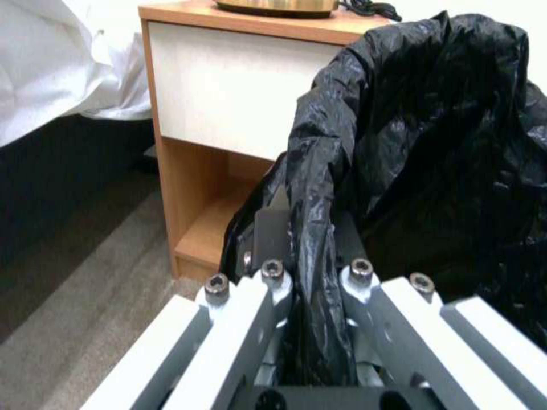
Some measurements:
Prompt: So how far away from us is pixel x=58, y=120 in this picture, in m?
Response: 0.439 metres.

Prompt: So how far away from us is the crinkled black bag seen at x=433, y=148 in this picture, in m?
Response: 0.183 metres.

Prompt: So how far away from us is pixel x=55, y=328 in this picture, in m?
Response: 0.556 metres.

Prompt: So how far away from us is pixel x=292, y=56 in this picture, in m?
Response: 0.394 metres.

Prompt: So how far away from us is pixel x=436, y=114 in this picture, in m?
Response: 0.175 metres.

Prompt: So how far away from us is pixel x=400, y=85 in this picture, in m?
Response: 0.164 metres.

